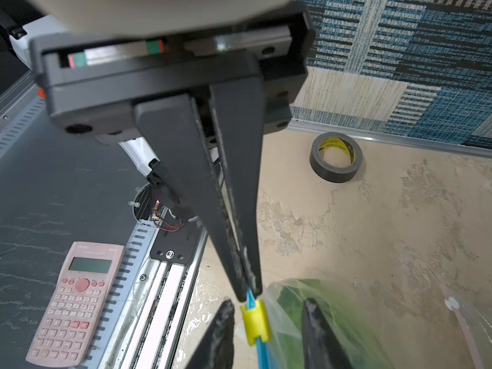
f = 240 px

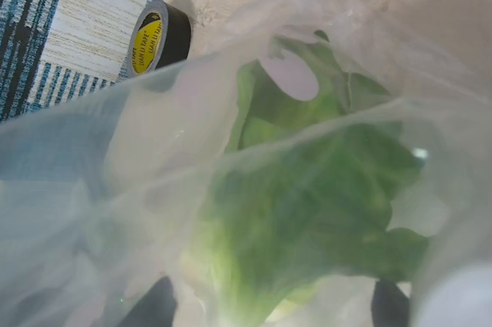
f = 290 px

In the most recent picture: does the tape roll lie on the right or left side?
Left
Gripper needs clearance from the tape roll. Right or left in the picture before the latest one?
Left
